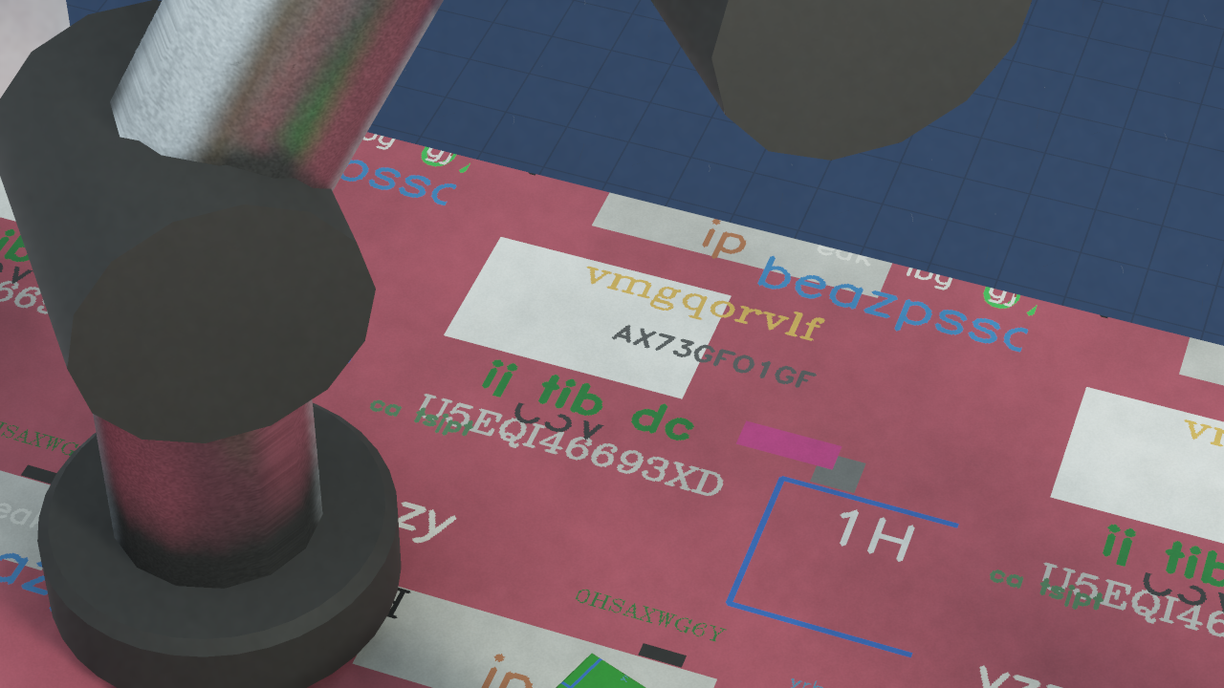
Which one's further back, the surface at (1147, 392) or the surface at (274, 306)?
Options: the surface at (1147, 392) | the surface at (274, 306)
the surface at (1147, 392)
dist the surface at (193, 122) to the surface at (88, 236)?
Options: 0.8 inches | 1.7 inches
1.7 inches
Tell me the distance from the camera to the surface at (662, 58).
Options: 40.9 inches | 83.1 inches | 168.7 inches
83.1 inches
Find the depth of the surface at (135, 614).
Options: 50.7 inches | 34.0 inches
34.0 inches
